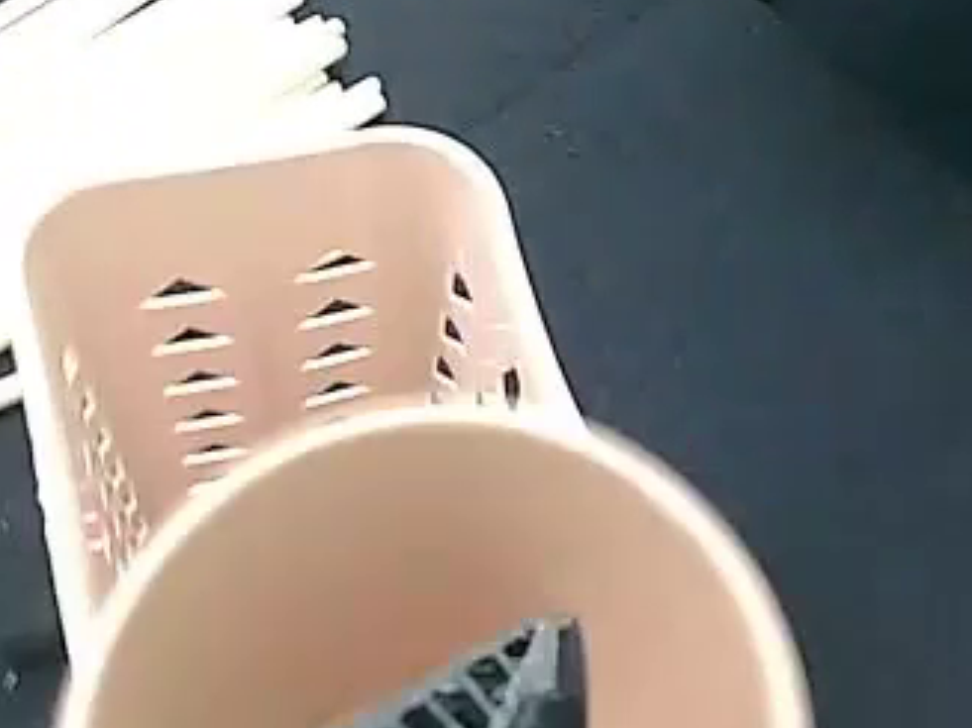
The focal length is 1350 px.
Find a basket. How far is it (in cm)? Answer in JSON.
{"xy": [242, 301], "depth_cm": 24.6}
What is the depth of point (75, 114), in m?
0.38
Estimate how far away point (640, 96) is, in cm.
42.5
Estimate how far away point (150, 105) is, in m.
0.39
